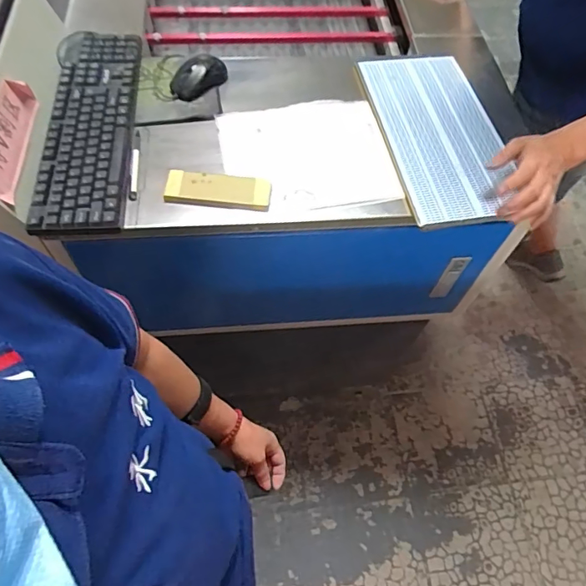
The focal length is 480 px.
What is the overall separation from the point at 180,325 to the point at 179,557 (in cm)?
71.3

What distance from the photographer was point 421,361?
1.621 m

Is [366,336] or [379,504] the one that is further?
[379,504]

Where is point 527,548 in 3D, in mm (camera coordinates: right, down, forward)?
(653, 711, 1336)

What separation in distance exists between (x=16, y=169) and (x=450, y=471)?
1340 mm

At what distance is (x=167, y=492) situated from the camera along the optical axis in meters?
0.288

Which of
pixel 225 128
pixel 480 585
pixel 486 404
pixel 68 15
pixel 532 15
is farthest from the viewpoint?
pixel 486 404

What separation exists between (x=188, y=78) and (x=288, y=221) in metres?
0.344

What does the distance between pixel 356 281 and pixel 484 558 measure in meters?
0.960

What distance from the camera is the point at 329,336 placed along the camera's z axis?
1.136 m

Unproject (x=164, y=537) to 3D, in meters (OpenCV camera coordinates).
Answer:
(-0.074, 0.140, 0.276)

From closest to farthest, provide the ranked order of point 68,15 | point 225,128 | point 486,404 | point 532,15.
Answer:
point 225,128 < point 532,15 < point 68,15 < point 486,404

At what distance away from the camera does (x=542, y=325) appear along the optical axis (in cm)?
169.3

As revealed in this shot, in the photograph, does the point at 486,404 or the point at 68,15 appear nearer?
the point at 68,15

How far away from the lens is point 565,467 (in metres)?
1.456

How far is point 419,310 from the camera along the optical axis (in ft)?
3.289

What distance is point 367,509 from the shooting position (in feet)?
4.511

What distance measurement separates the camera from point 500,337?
1666 mm

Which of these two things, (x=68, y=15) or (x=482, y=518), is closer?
(x=68, y=15)

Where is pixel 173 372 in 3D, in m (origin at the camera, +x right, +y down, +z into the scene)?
(-0.136, 0.090, 0.544)

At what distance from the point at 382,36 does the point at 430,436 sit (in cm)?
111.9

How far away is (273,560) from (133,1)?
58.52 inches

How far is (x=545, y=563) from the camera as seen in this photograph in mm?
1313
